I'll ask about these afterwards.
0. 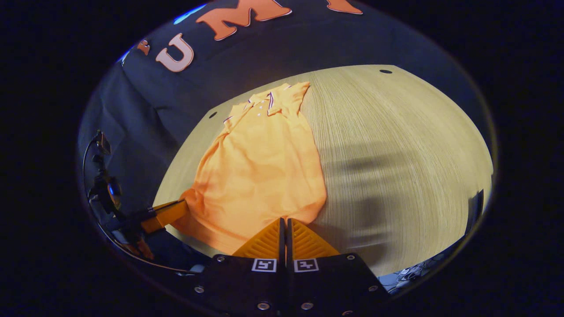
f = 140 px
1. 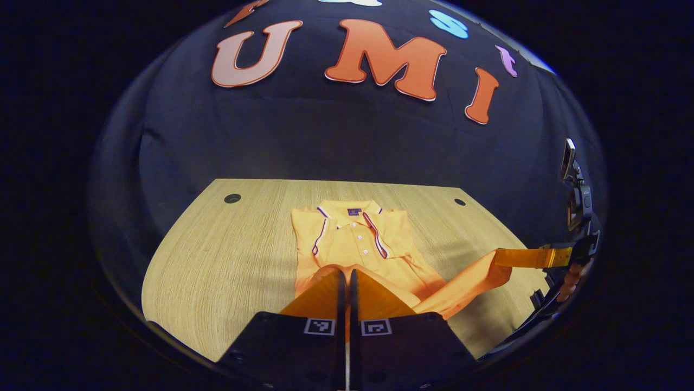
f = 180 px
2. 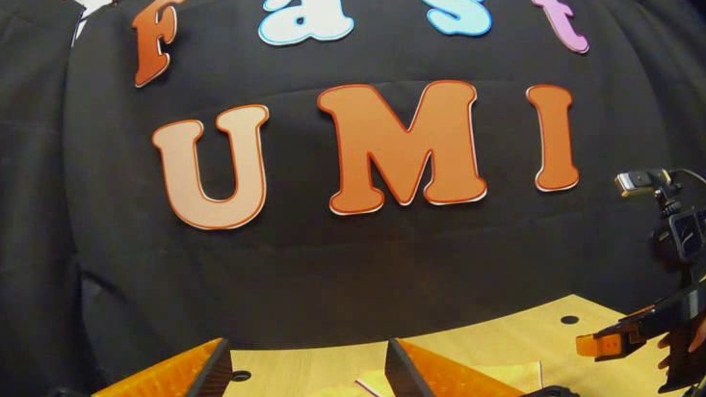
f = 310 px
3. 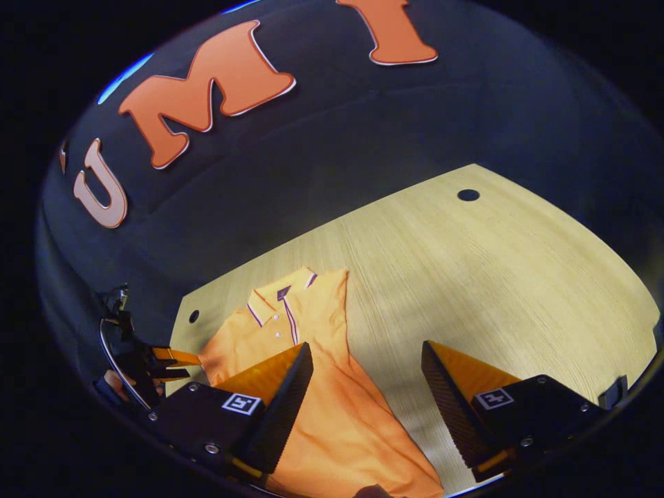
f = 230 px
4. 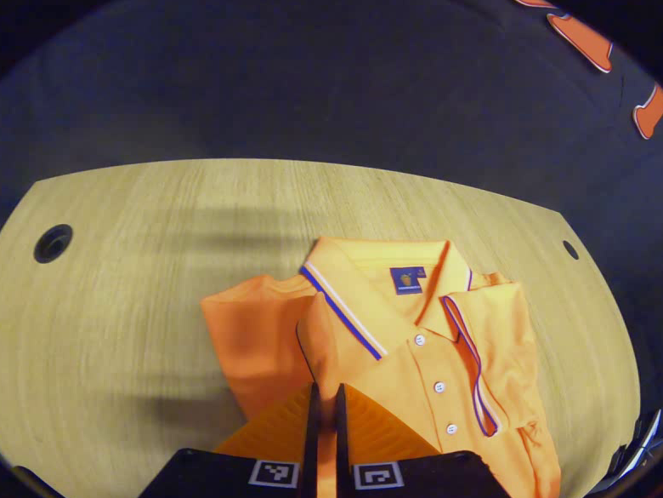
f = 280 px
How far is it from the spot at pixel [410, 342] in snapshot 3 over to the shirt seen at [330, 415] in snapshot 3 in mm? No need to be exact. They're about 166 millimeters apart.
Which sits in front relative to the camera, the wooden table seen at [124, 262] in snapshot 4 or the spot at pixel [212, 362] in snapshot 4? I'd say the spot at pixel [212, 362] in snapshot 4.
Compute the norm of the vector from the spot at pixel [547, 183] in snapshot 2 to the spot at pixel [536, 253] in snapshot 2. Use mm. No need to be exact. Just about 208 millimeters.
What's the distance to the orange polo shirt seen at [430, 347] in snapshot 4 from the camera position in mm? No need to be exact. Around 196 millimeters.
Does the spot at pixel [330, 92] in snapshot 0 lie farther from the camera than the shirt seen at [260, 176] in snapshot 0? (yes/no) Yes.
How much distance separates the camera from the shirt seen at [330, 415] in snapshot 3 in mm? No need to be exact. Approximately 222 millimeters.
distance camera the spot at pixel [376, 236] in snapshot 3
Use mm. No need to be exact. It's roughly 470 millimeters from the lens.
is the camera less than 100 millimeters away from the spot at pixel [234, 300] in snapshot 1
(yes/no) No.
